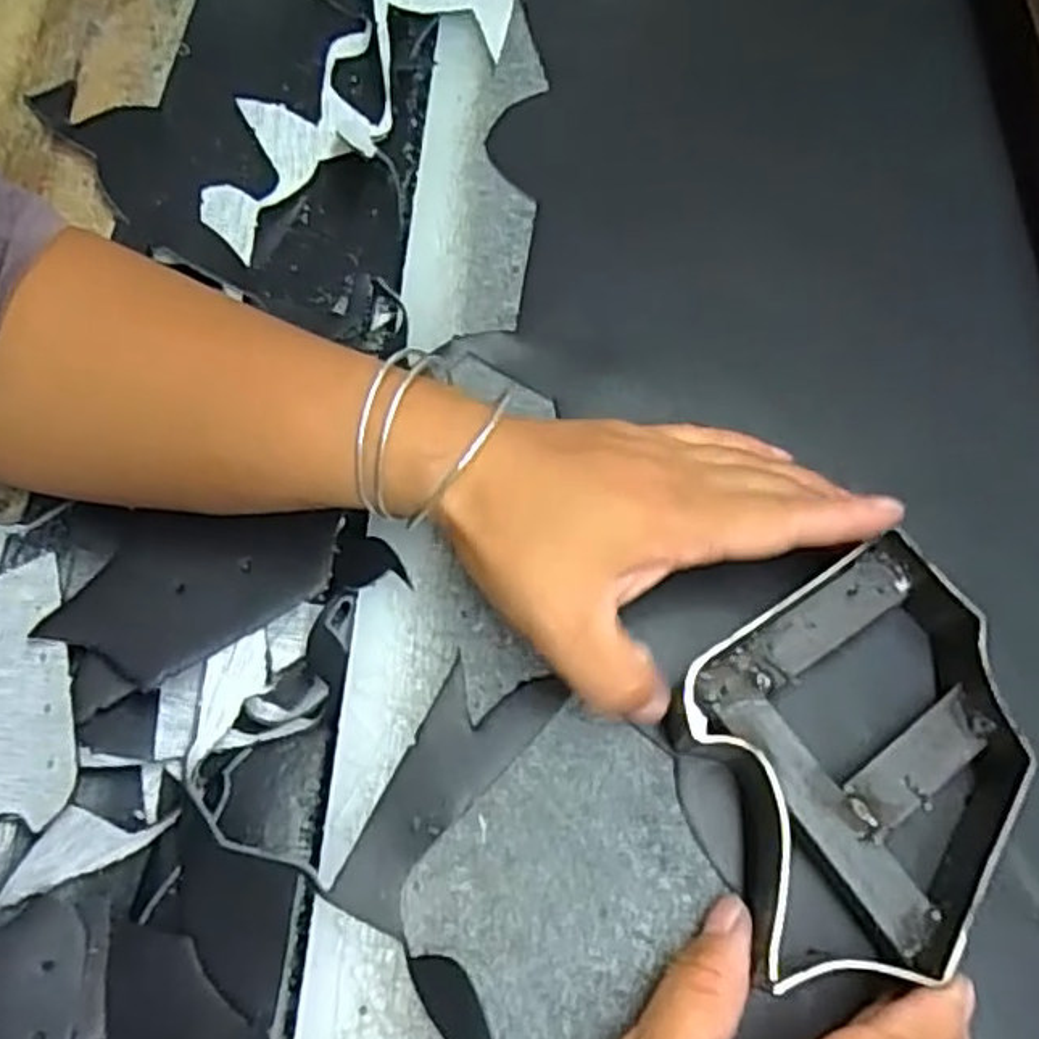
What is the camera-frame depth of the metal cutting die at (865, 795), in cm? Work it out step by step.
Edge pixels: (813, 577), (938, 984)
Real size parallel to the image plane ≈ 14.3 cm
Apparent size = √((938 - 813)² + (984 - 577)²) = 426 px
Focal length ≈ 900 px
Depth = focal length × real size / apparent size = 900 × 14.3 / 426 = 30.2 cm
